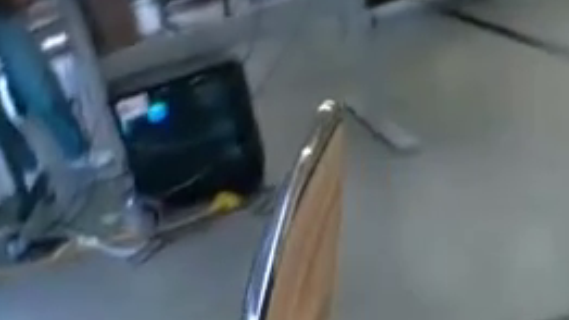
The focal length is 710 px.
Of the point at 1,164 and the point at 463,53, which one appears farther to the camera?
the point at 463,53

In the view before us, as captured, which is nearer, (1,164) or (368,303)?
(368,303)

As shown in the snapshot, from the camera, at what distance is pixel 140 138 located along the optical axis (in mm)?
2540

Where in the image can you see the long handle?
(311,183)

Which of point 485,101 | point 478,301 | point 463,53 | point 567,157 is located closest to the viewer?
point 478,301

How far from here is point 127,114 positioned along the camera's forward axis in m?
2.511

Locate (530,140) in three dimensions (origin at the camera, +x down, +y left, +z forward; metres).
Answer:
(-0.059, -0.836, 2.607)

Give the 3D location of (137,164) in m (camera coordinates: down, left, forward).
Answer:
(0.015, 0.544, 2.564)

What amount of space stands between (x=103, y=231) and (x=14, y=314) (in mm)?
494

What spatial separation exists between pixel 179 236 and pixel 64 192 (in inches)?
27.95

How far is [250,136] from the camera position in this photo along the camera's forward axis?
105.59 inches

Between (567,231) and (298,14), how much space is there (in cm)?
202.1

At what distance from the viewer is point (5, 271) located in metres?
2.509

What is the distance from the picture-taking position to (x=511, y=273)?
1.908 m

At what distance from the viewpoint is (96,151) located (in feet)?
9.529

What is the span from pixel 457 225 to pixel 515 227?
0.521ft

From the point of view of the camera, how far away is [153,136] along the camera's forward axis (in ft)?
8.361

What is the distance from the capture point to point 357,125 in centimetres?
309.9
